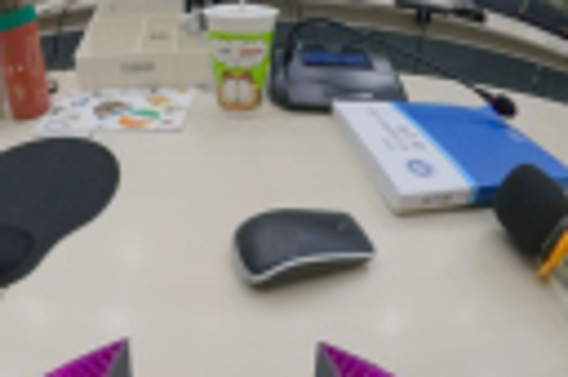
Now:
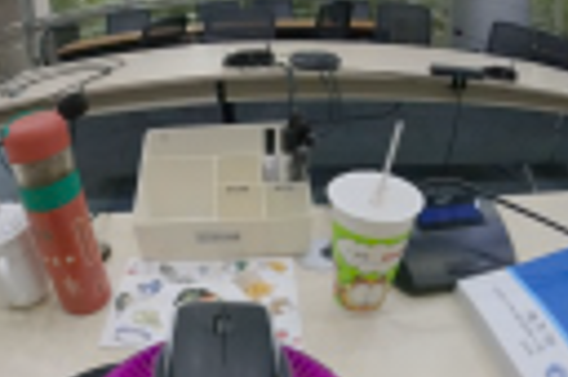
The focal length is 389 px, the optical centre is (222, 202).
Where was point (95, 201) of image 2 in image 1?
hidden
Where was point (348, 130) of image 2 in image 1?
hidden
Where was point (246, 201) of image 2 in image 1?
[163, 43]
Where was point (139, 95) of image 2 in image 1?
hidden
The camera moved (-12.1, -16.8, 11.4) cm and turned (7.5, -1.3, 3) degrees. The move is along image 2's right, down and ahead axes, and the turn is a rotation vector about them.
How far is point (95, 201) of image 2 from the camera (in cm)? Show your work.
Same point in image 1: hidden, so can't triangulate
Estimated depth ≈ 205.3 cm
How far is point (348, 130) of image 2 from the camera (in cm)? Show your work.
Same point in image 1: hidden, so can't triangulate
Estimated depth ≈ 188.1 cm
